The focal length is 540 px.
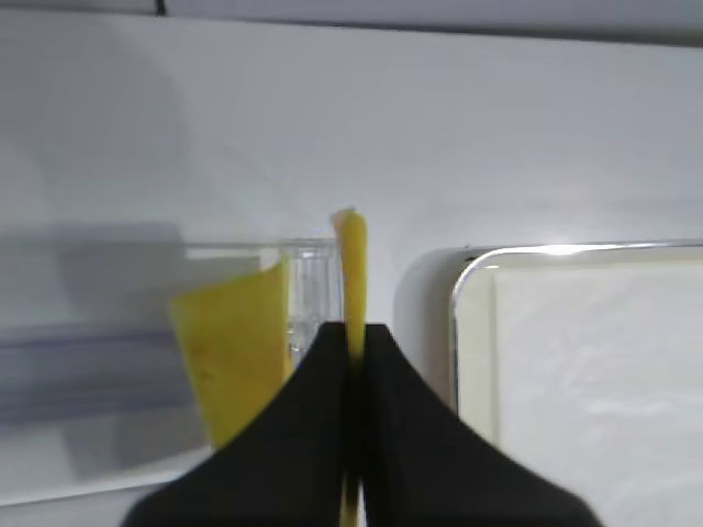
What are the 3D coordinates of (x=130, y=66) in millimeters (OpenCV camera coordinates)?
(-99, -76, 241)

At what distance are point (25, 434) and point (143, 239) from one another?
3.84 inches

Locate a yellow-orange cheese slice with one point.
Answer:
[352,257]

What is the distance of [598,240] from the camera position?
0.294 metres

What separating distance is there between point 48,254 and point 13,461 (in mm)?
91

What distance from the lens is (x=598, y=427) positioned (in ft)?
0.973

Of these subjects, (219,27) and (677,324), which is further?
(677,324)

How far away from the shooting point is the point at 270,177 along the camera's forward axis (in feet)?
0.837

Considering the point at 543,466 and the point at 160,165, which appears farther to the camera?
the point at 543,466

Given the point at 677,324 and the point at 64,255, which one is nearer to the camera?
the point at 64,255

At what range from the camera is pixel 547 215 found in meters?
0.286

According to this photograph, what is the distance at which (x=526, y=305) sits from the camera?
0.286m

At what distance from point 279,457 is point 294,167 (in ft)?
0.658

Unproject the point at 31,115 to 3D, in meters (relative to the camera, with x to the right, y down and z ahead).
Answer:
(-0.138, -0.053, 0.233)

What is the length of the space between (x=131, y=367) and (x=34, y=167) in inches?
3.81

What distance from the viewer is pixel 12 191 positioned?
232 mm

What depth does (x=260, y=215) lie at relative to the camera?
25.5cm

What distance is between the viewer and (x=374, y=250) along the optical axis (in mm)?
267
